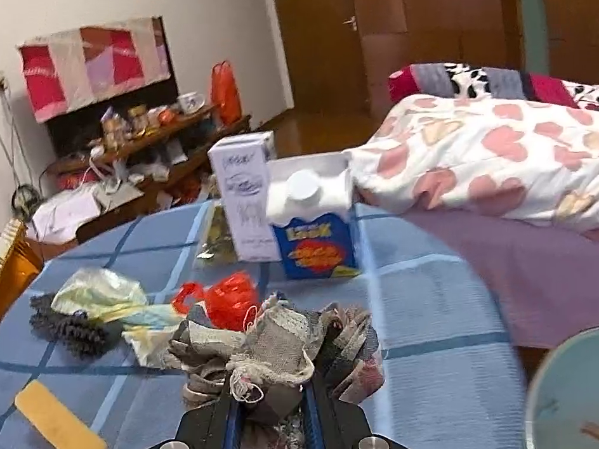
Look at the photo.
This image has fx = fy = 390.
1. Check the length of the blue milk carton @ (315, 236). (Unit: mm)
About 112mm, I think.
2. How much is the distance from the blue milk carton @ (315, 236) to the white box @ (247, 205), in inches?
Just about 3.2in.
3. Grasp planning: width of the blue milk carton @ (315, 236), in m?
Around 0.075m, I'd say.
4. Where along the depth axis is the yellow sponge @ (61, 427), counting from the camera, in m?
Around 0.238m.
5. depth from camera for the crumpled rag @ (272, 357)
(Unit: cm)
It's about 10.9cm away.
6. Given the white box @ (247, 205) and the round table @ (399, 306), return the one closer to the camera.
I'd say the round table.
